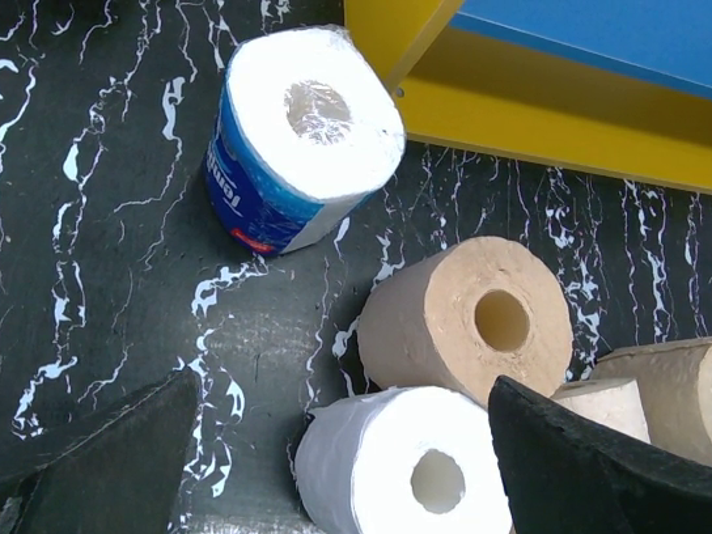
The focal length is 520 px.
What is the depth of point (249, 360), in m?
0.37
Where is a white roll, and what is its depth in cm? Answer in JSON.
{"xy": [399, 480], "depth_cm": 28.2}
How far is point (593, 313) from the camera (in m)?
0.49
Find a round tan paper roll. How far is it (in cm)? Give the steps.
Location: (478, 313)
Edges: (359, 345), (566, 306)
Apparent span = sqrt((566 - 359)**2 + (345 - 306)**2) = 211 px
True span ~ 14.5 cm
Distance from the camera = focal length * true span / apparent span = 520 * 14.5 / 211 = 35.7 cm
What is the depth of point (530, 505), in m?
0.11
